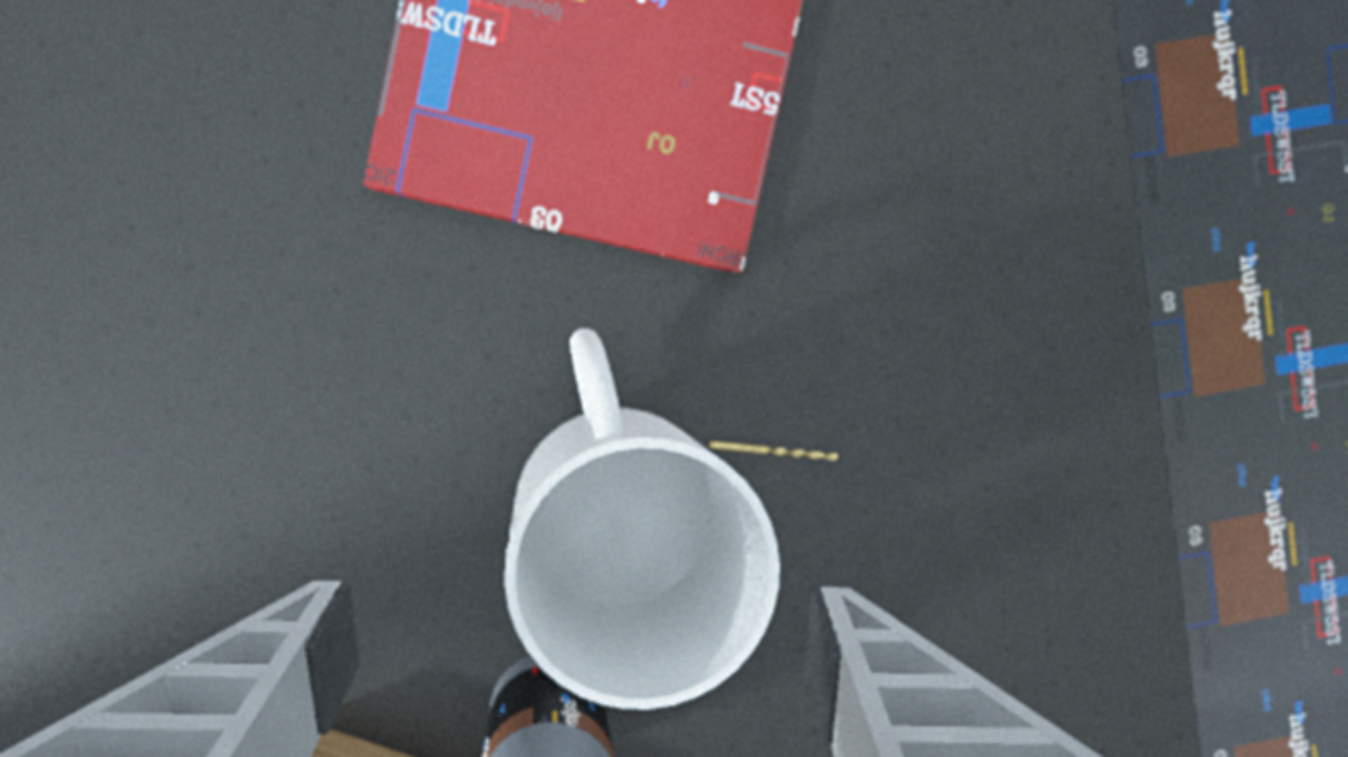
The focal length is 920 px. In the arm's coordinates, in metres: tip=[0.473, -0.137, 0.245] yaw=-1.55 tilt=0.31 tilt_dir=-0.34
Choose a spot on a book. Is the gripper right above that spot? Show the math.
Book: pixel (600, 39)
Where the gripper would land: (561, 473)
Gap right in the image ≈ 0.018 m
Gap up in the image ≈ 0.165 m
Image right, in the arm's axes = (cos(yaw), sin(yaw)) = (cos(-1.55), sin(-1.55)) = (0.021, -1.000)
Image up, in the arm's axes = (-sin(yaw), cos(yaw)) = (1.000, 0.021)
Move = gap right × image right + gap up × image up = 0.018 × (0.021, -1.000) + 0.165 × (1.000, 0.021) = (0.165, -0.015) m
New position = tip + move = (0.473, -0.137) + (0.165, -0.015) = (0.638, -0.152) m
Distance to move = √(0.165² + (-0.015)²) = 0.166 m
Lined up (within 0.02 m)? 0.166 ≥ 0.02, so no
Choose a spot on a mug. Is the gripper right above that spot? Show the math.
Mug: pixel (636, 554)
Where the gripper would land: (561, 473)
Gap right in the image ≈ 0.035 m
Gap up in the image ≈ -0.053 m
Image right, in the arm's axes = (cos(yaw), sin(yaw)) = (cos(-1.55), sin(-1.55)) = (0.021, -1.000)
Image up, in the arm's axes = (-sin(yaw), cos(yaw)) = (1.000, 0.021)
Move = gap right × image right + gap up × image up = 0.035 × (0.021, -1.000) + (-0.053) × (1.000, 0.021) = (-0.052, -0.036) m
New position = tip + move = (0.473, -0.137) + (-0.052, -0.036) = (0.421, -0.173) m
Distance to move = √((-0.052)² + (-0.036)²) = 0.063 m
Lined up (within 0.02 m)? 0.063 ≥ 0.02, so no
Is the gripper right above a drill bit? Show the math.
Drill bit: pixel (765, 451)
Where the gripper would land: (561, 473)
Gap right in the image ≈ 0.092 m
Gap up in the image ≈ -0.008 m, ignoring height (the point only appears above the landing spot because of the viewpoint)
Image right, in the arm's axes = (cos(yaw), sin(yaw)) = (cos(-1.55), sin(-1.55)) = (0.021, -1.000)
Image up, in the arm's axes = (-sin(yaw), cos(yaw)) = (1.000, 0.021)
Move = gap right × image right + gap up × image up = 0.092 × (0.021, -1.000) + (-0.008) × (1.000, 0.021) = (-0.006, -0.092) m
New position = tip + move = (0.473, -0.137) + (-0.006, -0.092) = (0.467, -0.229) m
Distance to move = √((-0.006)² + (-0.092)²) = 0.092 m
Lined up (within 0.02 m)? 0.092 ≥ 0.02, so no
